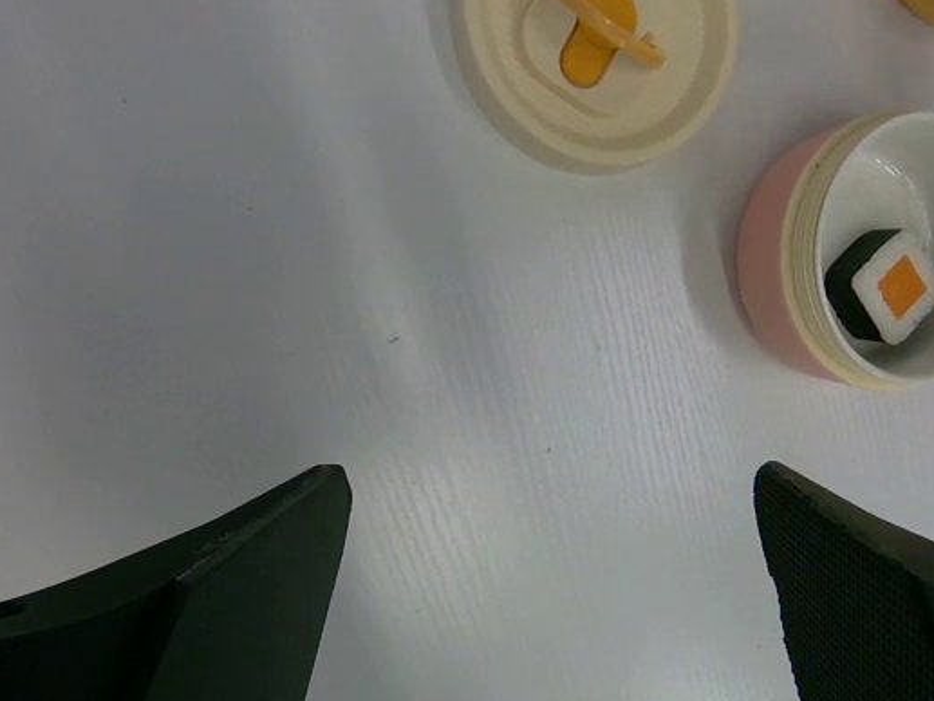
If grasping right here misses the orange-centred sushi roll near (895, 288), should the retry be further to the right or left in the camera view?
Right.
Exchanging the orange-print lid near (532, 84) with the orange-centred sushi roll near (895, 288), does the orange-centred sushi roll near (895, 288) travel toward the image's left or right side?
Left.
Which side edge, right or left, would the pink-rimmed bowl near (770, 273) leave the frame through if it took the longest horizontal path out?
Left.
